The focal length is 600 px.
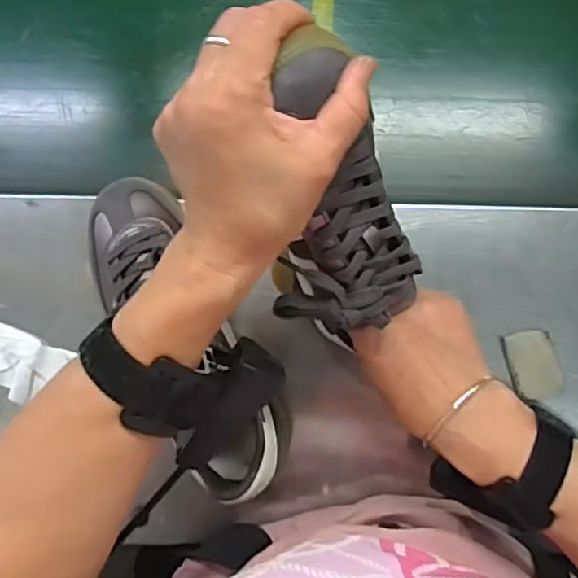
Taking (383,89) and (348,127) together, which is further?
(383,89)

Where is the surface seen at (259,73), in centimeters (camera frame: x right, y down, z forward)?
(-1.2, -9.5, 24.9)

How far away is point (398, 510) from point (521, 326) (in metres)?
0.175

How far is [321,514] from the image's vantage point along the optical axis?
1.552ft

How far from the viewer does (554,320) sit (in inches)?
19.47

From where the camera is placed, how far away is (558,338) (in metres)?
0.497

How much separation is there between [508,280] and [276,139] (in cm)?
31.3

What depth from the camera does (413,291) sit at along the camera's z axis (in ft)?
1.235

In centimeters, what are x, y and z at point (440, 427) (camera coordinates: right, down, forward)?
(9.3, 8.0, 37.7)

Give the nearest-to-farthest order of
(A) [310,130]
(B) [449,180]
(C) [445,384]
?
1. (A) [310,130]
2. (C) [445,384]
3. (B) [449,180]

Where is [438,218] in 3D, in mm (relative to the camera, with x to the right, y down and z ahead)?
(128, -63, 497)

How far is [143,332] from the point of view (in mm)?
287

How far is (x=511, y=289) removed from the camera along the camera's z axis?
497 millimetres

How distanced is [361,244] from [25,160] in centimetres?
36.3

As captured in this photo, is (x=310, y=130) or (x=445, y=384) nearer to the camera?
(x=310, y=130)

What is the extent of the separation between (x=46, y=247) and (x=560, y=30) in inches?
20.39

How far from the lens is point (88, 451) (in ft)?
0.978

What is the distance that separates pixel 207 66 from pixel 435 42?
1.199ft

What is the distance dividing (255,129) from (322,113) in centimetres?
3.6

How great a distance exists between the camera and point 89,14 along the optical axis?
21.75 inches

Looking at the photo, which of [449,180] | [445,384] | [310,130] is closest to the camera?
[310,130]

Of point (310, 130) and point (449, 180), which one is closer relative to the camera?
point (310, 130)

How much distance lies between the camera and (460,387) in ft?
1.242
